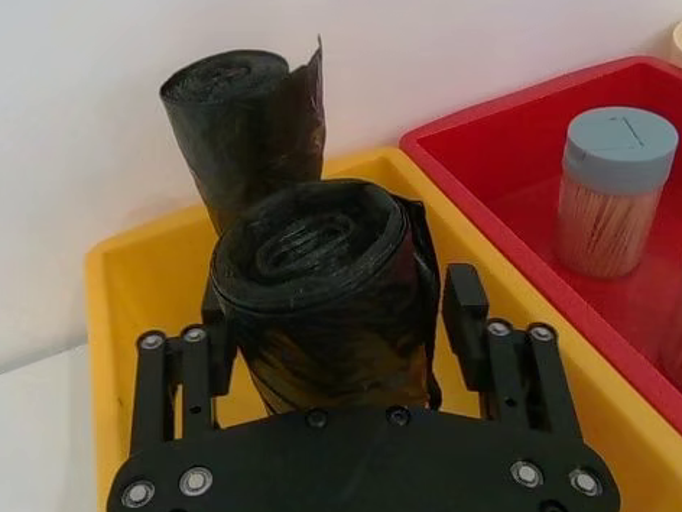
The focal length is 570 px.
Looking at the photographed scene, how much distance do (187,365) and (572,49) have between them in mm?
329

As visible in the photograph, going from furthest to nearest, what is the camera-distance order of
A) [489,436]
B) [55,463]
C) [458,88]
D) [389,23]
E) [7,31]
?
[458,88]
[389,23]
[55,463]
[7,31]
[489,436]

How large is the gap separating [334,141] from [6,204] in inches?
6.87

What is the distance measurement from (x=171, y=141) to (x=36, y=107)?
63 millimetres

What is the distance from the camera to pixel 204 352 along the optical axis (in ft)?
0.487

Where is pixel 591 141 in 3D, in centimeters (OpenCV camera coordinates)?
(11.4, -5.3, 25.8)

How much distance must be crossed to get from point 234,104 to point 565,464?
0.133 metres

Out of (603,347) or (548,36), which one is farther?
(548,36)

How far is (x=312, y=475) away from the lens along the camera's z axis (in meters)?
0.109

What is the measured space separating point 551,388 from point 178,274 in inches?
8.14

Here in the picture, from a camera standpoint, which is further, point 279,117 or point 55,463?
point 55,463

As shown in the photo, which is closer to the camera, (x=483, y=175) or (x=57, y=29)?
(x=57, y=29)

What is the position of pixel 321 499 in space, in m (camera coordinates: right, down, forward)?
(-0.004, 0.043, 0.104)

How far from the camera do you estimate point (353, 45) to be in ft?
0.987

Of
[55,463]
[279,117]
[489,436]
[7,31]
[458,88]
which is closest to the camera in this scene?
[489,436]

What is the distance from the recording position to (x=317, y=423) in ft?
0.392

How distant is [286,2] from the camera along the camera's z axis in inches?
10.77

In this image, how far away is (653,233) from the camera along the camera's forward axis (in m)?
0.322

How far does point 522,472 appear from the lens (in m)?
0.108

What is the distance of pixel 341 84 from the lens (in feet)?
1.019

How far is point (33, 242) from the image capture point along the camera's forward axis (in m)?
0.290

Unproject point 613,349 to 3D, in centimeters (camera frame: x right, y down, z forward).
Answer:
(9.2, 3.1, 19.5)

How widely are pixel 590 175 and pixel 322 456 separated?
0.204 metres
